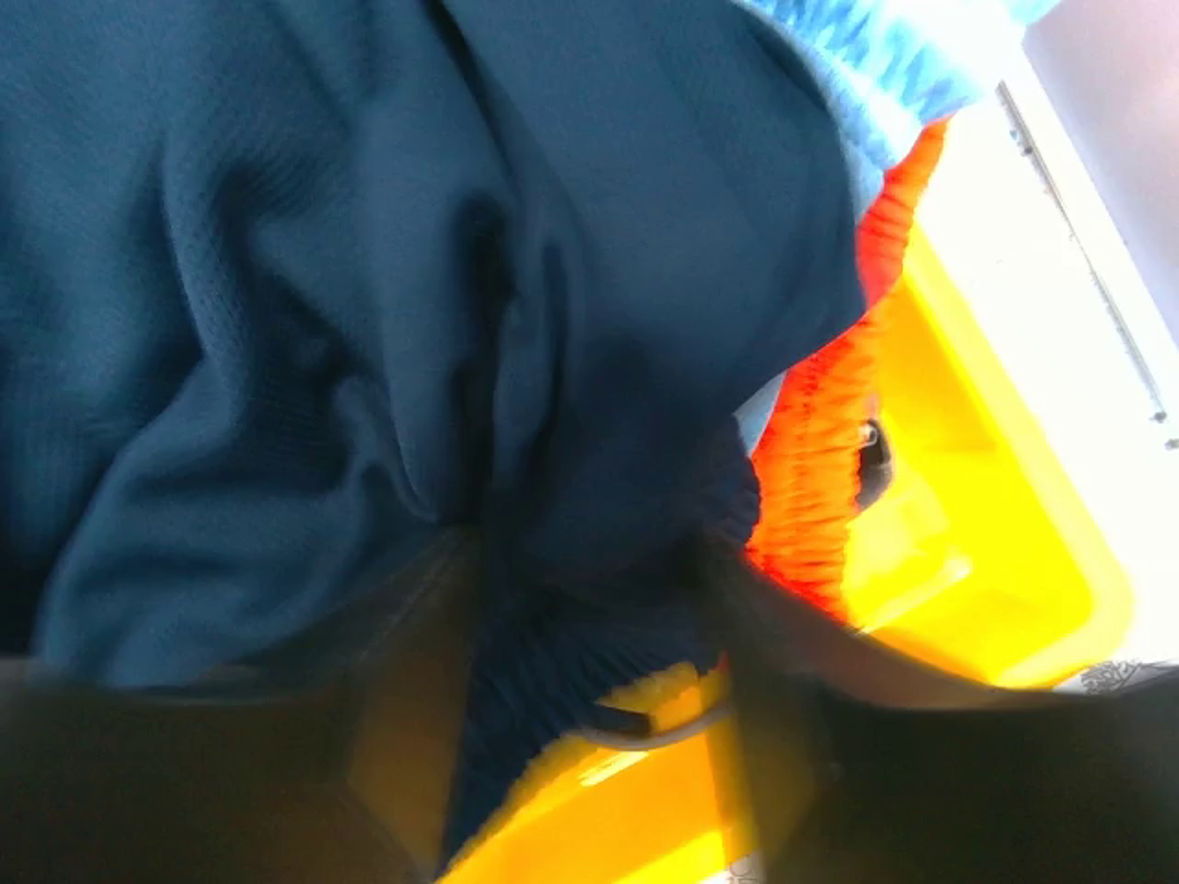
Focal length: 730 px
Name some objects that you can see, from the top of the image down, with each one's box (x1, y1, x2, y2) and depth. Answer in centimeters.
orange knit fabric: [746, 122, 945, 617], 18.5 cm
yellow plastic bin: [446, 232, 1131, 884], 23.7 cm

